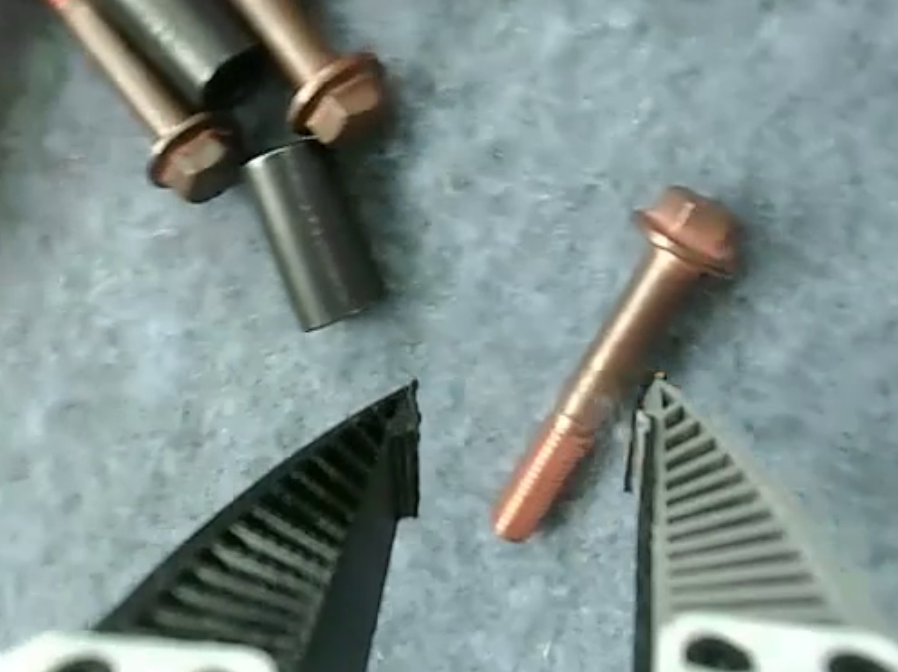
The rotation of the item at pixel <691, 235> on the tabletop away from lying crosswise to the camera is 67 deg.
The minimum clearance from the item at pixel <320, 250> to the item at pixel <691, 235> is 37 mm.
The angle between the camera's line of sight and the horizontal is 71 deg.
